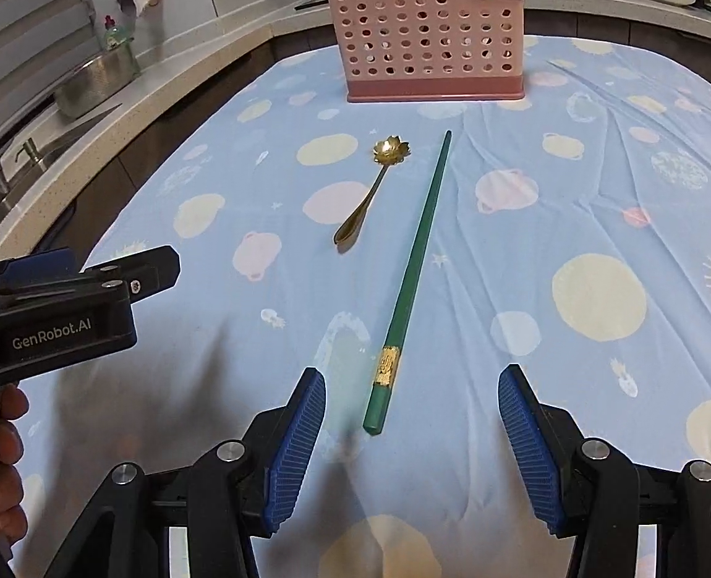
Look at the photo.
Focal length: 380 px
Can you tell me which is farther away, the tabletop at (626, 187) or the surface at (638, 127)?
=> The surface at (638, 127)
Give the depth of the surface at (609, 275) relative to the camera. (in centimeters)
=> Around 16.7 cm
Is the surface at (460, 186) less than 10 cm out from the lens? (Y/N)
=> N
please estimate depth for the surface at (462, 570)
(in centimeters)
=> Around 10.6 cm
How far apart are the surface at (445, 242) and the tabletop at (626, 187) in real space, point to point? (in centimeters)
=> Around 13.7 cm
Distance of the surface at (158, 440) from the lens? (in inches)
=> Around 6.7 in
